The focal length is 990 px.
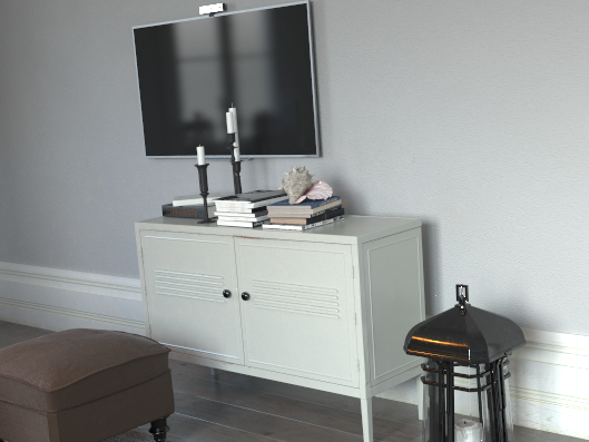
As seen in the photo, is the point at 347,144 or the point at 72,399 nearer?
the point at 72,399

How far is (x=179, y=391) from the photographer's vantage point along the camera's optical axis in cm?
421

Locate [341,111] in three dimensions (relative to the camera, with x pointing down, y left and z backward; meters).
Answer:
(-0.42, -0.18, -3.92)

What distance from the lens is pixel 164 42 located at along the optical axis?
4.46m

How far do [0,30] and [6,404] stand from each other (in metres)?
2.74

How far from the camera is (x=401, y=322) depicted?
11.6 ft

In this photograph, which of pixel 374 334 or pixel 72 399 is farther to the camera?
pixel 374 334

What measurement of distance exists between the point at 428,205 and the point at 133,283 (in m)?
1.81

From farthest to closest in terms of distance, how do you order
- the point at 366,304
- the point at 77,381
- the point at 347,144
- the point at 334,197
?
1. the point at 347,144
2. the point at 334,197
3. the point at 366,304
4. the point at 77,381

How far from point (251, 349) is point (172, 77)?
141 cm

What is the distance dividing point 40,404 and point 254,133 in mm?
1577

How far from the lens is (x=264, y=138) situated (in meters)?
4.16

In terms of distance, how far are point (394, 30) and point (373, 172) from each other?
21.1 inches

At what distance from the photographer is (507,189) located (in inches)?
138

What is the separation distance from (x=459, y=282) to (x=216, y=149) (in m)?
1.28

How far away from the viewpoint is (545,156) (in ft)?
11.2

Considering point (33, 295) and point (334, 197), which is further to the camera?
point (33, 295)

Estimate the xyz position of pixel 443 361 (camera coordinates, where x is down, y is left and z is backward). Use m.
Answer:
(0.44, -0.47, -3.12)

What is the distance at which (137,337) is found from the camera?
3514 millimetres

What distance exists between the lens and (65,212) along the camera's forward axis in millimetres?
5240

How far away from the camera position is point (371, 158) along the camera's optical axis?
387 centimetres

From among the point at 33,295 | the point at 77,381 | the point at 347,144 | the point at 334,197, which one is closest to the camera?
the point at 77,381

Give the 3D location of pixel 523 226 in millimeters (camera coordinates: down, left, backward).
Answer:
(22, -789, -3488)
